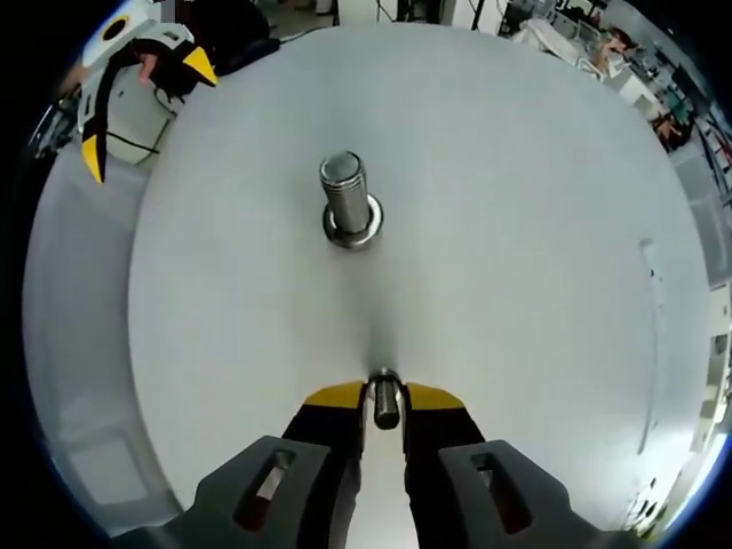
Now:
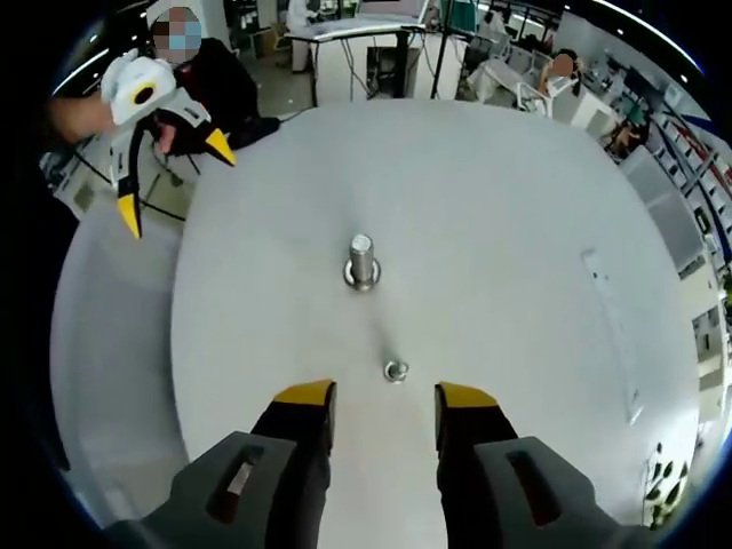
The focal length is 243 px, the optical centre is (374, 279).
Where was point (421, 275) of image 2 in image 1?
[444, 232]
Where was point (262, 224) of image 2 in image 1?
[235, 154]
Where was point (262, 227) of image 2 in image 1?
[234, 156]
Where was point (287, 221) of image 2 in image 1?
[265, 147]
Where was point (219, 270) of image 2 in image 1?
[180, 214]
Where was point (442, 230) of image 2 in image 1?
[479, 172]
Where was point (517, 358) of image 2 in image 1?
[554, 371]
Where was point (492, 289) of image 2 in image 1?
[540, 269]
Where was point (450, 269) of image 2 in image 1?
[487, 229]
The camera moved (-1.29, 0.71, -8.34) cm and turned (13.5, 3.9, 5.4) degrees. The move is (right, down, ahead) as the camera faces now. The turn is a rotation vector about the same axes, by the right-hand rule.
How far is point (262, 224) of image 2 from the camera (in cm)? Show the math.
Match in image 1: (235, 154)
Lens distortion: too large to triangulate
Estimated depth ~ 27.5 cm
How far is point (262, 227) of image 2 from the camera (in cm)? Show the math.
Match in image 1: (234, 156)
Lens distortion: too large to triangulate
Estimated depth ~ 27.3 cm
